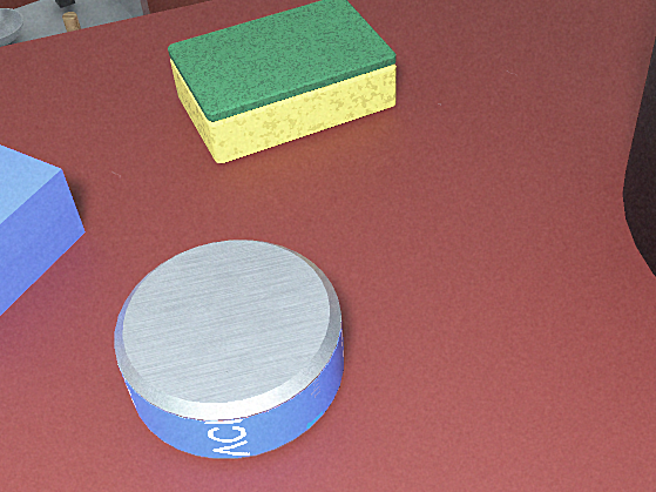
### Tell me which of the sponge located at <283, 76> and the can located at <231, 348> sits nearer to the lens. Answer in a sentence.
The can is closer to the camera.

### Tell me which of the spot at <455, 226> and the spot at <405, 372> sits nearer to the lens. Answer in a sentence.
The spot at <405, 372> is closer to the camera.

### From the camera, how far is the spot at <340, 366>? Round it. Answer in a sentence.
It's roughly 33 centimeters from the lens.

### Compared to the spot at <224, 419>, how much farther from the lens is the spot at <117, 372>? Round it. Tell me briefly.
Close to 5 centimeters.

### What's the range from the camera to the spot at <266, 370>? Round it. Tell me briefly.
Estimated at 31 centimeters.

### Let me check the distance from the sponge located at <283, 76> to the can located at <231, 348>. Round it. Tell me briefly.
~17 centimeters

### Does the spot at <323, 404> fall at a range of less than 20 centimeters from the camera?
No

